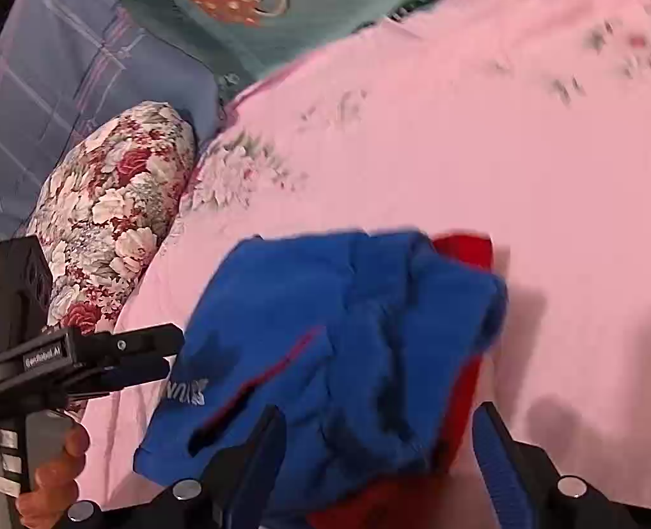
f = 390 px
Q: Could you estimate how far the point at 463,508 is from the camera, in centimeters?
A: Approx. 12.2 centimeters
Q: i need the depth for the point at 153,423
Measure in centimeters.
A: Approx. 22.9 centimeters
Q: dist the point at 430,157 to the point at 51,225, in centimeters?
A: Approx. 74.8 centimeters
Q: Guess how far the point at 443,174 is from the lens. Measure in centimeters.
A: Approx. 26.9 centimeters
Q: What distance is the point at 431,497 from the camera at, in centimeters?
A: Approx. 12.8 centimeters
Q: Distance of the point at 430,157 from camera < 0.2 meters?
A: No
